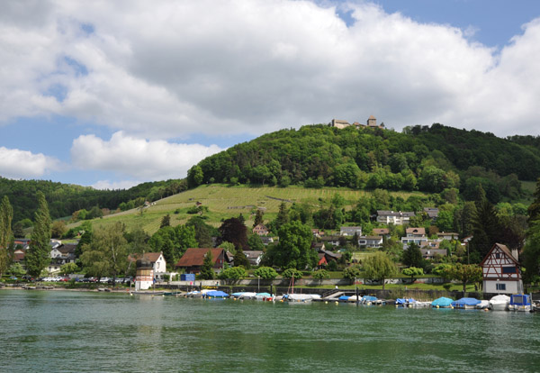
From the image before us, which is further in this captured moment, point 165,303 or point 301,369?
point 165,303

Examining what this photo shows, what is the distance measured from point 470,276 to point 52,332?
5777cm

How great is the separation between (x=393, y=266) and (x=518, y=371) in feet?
174

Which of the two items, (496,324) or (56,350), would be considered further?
(496,324)

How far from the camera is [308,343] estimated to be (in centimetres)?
3594

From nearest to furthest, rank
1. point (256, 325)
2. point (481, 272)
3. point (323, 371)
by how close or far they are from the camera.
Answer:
point (323, 371)
point (256, 325)
point (481, 272)

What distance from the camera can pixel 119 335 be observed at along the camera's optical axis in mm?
38906

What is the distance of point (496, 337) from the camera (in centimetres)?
3966

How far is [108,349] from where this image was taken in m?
32.7

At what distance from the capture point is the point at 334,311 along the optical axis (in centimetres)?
6153

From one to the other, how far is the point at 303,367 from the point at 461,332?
70.8 ft

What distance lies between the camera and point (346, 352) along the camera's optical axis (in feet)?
107

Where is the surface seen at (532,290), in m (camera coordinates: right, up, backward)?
(38.14, -15.11, -69.75)

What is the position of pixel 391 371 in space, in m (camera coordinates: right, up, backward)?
(6.86, -10.48, -27.19)

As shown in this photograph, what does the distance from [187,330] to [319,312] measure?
22586 mm

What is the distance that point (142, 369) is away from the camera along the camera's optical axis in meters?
26.6

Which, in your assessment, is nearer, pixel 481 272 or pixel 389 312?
pixel 389 312

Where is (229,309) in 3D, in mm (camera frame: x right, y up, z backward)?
(-5448, -16345, -63844)

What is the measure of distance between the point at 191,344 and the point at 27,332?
14.7 metres

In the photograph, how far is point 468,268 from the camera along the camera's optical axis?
236 ft

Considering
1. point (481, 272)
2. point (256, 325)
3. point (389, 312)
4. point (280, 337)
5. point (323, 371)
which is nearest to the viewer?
point (323, 371)

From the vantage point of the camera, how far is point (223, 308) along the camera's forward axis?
65.4m

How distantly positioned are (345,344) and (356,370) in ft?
28.0
